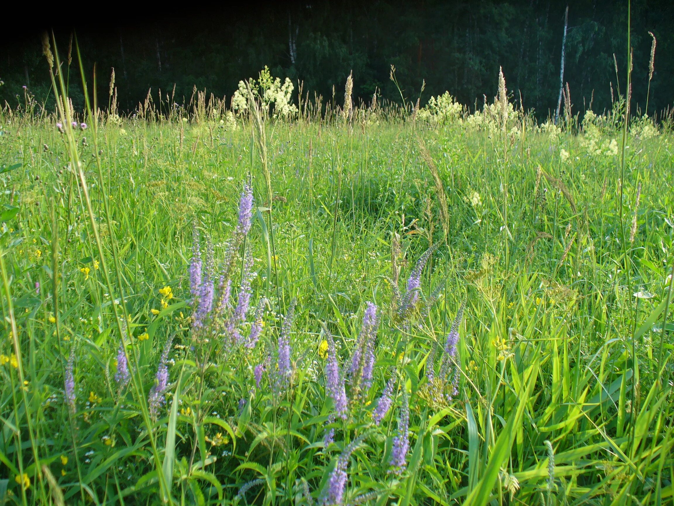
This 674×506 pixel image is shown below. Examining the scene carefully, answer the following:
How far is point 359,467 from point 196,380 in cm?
44

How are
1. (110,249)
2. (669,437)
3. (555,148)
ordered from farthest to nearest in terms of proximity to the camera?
1. (555,148)
2. (110,249)
3. (669,437)

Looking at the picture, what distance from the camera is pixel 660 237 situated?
2348mm

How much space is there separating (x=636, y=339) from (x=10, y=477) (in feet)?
5.57

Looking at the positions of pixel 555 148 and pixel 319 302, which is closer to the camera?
pixel 319 302

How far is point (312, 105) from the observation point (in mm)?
4727

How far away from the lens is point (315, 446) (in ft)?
3.03

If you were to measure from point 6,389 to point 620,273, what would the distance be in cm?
239

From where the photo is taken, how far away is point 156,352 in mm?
1315

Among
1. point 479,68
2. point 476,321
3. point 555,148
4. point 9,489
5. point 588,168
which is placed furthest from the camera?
point 479,68

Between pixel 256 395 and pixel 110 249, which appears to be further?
pixel 110 249

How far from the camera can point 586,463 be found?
1.01 metres

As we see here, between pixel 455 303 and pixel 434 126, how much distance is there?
4.43 m

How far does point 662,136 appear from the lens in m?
5.21

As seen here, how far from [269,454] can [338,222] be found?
1.79 metres

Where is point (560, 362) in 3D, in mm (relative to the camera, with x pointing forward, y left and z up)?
(1377, -716, -351)

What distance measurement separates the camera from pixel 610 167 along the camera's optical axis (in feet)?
11.8

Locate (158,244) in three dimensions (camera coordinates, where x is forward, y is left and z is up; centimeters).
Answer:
(217, 90, 4)

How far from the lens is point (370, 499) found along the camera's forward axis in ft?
2.19

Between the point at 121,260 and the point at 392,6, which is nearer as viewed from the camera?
the point at 121,260

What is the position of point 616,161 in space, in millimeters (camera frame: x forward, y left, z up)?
(3561, -2314, 758)

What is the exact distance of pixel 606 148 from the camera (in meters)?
3.57

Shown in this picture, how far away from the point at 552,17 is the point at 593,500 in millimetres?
29519
